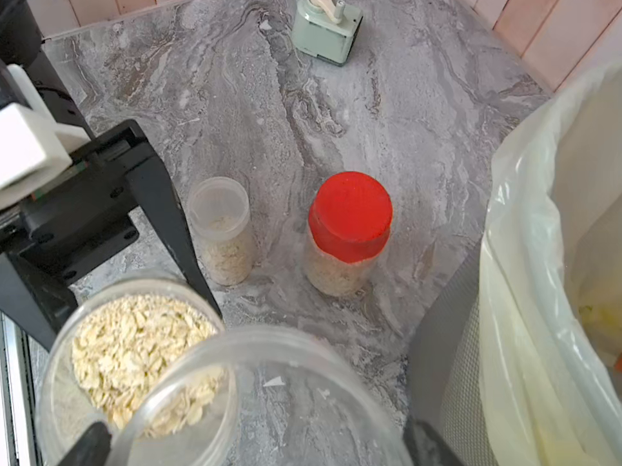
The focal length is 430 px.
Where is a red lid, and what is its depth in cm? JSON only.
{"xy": [350, 211], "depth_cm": 36.2}
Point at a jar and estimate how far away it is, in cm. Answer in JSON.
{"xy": [217, 205], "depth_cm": 38.3}
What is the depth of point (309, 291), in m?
0.466
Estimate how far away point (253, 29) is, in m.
0.662
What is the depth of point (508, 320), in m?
0.195
